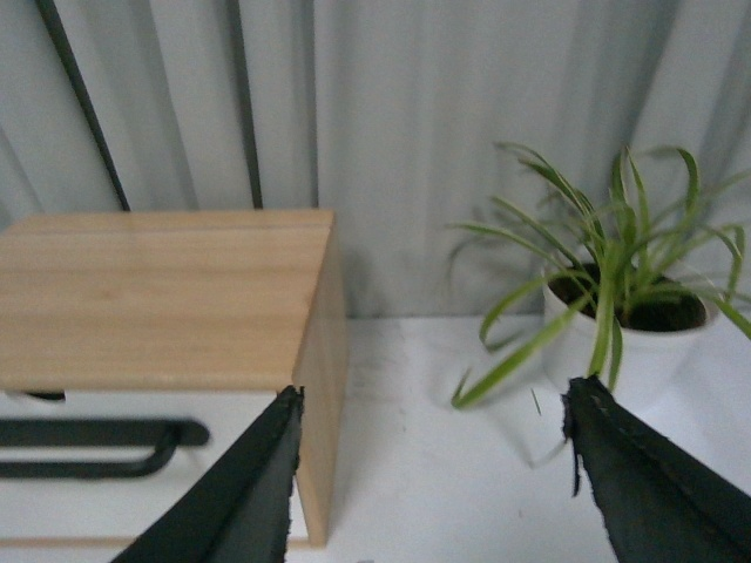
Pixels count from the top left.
(1) Give the straight-line distance between the potted plant and the tool tip. Answer in m.
Solution: 0.433 metres
(2) how far ahead of the gripper tips is the white pot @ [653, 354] along its axis
Answer in m.
Solution: 0.285 metres
(3) What's the horizontal offset of the white pot from the tool tip in this view in m?
Solution: right: 0.262 metres
